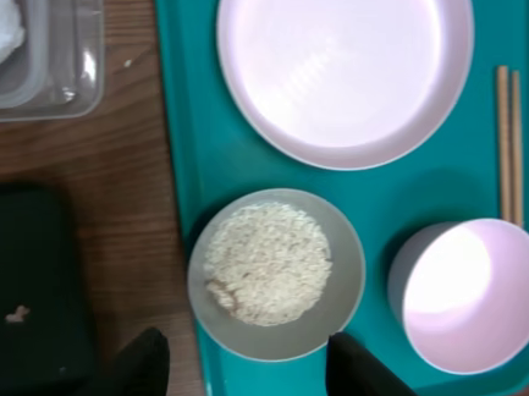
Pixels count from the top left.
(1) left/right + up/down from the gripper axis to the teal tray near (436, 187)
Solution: 6.0 inches to the right, 2.2 inches down
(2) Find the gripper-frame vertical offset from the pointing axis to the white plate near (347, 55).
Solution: 1.7 inches up
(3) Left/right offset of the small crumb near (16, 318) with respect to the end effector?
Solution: 6.7 inches to the left
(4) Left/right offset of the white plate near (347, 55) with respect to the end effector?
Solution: 2.9 inches to the right
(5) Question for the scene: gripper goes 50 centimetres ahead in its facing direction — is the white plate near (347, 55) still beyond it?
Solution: no
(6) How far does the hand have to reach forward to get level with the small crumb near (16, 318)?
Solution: 5.9 inches
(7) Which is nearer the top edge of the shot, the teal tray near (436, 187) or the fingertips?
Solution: the teal tray near (436, 187)
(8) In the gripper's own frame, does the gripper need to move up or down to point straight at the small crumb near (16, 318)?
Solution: down
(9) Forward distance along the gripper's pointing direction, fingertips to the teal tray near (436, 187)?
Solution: 9.0 inches
